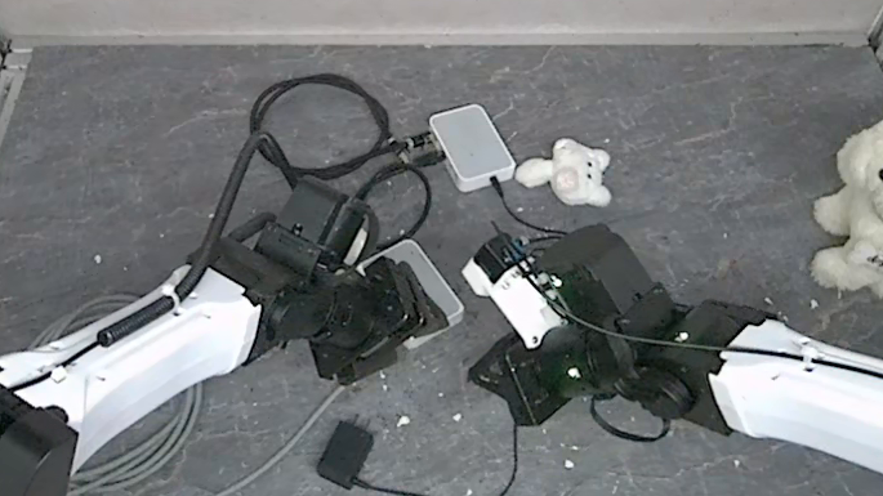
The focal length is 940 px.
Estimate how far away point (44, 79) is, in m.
1.204
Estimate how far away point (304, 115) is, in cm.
116.3
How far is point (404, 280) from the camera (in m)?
0.803
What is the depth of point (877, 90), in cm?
120.1
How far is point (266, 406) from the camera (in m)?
0.919
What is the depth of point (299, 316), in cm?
67.2
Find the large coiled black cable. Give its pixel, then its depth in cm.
(288, 84), 118.7 cm
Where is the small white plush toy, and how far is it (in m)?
(572, 171), 1.052 m
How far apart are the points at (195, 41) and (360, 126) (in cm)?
27.3
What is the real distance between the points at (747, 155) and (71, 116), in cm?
82.5
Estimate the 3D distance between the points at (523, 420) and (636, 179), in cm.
42.3
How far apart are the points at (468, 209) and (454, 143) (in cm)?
8.5
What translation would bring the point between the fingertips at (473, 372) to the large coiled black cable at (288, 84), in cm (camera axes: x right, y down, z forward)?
-20.8, -27.6, 33.2
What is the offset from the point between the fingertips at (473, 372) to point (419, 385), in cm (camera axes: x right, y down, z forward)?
-4.8, 3.3, 7.7
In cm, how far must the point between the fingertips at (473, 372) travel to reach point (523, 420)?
10.5
